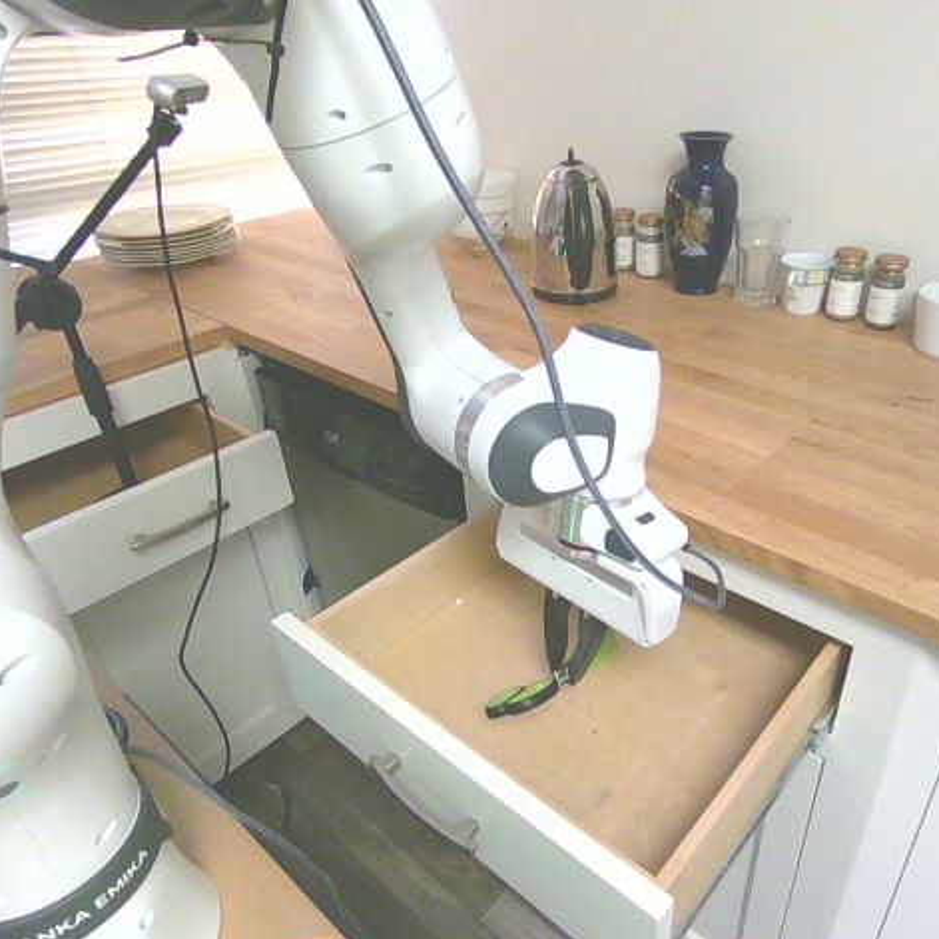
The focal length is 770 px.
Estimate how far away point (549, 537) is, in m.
0.709
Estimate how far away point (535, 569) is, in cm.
73.0
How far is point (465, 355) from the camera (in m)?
0.615
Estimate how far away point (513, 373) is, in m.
0.588
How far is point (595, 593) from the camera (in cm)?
68.3
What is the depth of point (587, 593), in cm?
69.0
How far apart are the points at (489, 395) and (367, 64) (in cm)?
24.2
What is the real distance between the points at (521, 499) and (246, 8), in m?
0.339
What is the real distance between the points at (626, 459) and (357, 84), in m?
0.341
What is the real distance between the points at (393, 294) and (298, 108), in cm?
17.9
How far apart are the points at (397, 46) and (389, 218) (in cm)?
8.3
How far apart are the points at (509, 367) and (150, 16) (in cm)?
34.4
